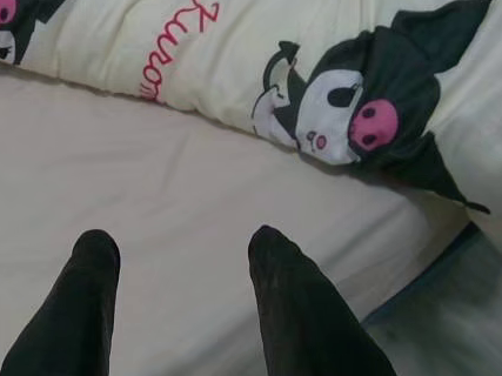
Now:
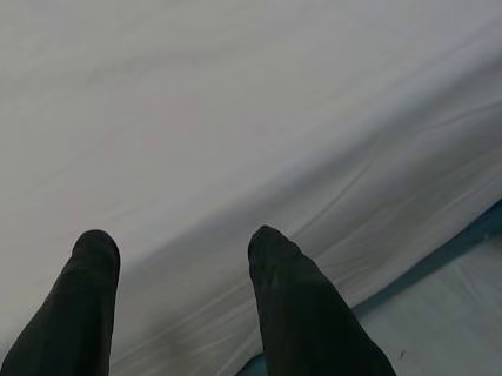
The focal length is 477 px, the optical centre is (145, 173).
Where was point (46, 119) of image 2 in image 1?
[16, 301]
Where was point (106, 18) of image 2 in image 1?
[59, 209]
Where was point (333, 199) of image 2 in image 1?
[220, 364]
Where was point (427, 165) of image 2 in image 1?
hidden
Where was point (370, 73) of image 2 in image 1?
[243, 272]
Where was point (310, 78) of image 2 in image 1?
[204, 274]
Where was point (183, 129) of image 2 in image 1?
hidden
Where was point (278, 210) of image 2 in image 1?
out of view
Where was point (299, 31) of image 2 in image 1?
[197, 233]
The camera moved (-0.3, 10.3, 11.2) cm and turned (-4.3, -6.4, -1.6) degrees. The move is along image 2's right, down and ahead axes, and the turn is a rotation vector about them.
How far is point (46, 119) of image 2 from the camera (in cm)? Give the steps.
Same point in image 1: (16, 301)
Lens distortion: small
Corrected for the turn = (16, 301) rotated by (4.3, 6.4, 1.6) degrees = (71, 258)
Disparity in y = 258 - 119 = 139 px
Pixels from centre = 258 - 173 = 85 px
Depth = (focal length × move down - pixels from centre × move ahead) / disparity = (477 × 10.3 - 85 × 11.2) / 139 = (4913.1 - 952) / 139 = 3961.1 / 139 = 28.5 cm
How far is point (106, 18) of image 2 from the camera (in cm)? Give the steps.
Same point in image 1: (59, 209)
Lens distortion: small
Corrected for the turn = (59, 209) rotated by (4.3, 6.4, 1.6) degrees = (113, 171)
Disparity in y = 171 - 18 = 153 px
Pixels from centre = 171 - 173 = -2 px
Depth = (focal length × move down - pixels from centre × move ahead) / disparity = (477 × 10.3 - (-2) × 11.2) / 153 = (4913.1 - (-22.4)) / 153 = 4935.5 / 153 = 32.3 cm
